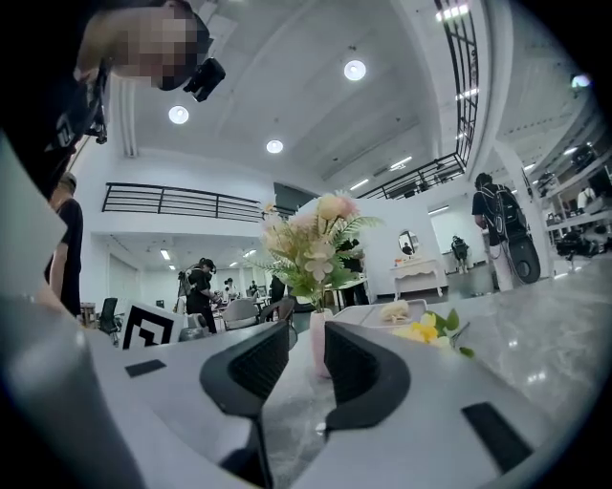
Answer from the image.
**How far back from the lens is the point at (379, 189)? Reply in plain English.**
The point at (379, 189) sits about 4.94 meters away.

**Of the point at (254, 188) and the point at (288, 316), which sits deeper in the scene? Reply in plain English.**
The farther one is the point at (254, 188).

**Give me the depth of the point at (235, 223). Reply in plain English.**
Approximately 3.51 meters.

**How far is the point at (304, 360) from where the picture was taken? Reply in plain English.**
0.29 meters.

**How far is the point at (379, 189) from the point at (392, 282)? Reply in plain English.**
Straight line: 3.68 meters.

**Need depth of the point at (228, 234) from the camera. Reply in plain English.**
The point at (228, 234) sits about 3.35 meters away.

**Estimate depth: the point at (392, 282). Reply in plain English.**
Somewhere near 3.00 meters.

